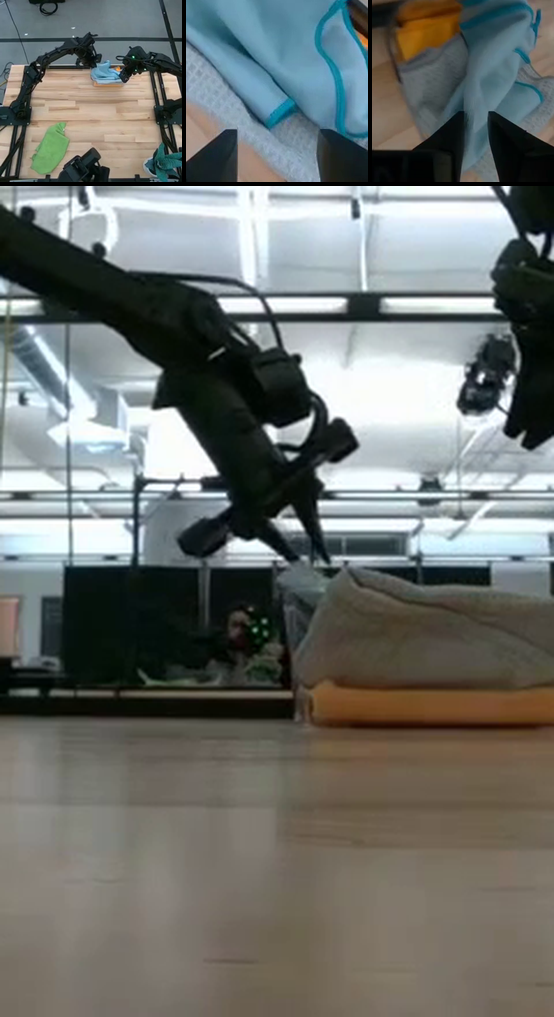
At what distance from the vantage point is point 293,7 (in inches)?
11.38

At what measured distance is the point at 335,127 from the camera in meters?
0.282

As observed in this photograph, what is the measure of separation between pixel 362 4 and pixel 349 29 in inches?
1.71

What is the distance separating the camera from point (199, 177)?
7.1cm

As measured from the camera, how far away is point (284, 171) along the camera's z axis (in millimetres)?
223

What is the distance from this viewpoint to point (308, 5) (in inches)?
11.32

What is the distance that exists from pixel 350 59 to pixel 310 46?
0.040m

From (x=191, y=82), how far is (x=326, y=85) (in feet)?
0.360

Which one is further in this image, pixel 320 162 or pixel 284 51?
pixel 284 51

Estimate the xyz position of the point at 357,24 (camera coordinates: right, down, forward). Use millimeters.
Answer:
(80, -67, 345)

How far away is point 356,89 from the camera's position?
0.951 feet

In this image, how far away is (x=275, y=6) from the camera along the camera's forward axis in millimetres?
281

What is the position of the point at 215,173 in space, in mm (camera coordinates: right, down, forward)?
(-14, 18, 73)

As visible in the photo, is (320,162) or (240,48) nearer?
(320,162)

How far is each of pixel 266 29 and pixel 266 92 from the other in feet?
0.186

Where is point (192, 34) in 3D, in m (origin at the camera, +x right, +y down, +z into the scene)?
(-0.064, -0.043, 0.250)

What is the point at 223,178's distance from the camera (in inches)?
2.95

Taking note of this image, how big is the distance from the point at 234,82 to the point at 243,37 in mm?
43

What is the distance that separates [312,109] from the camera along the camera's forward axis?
27.8cm

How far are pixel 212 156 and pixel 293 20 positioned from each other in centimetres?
22.3
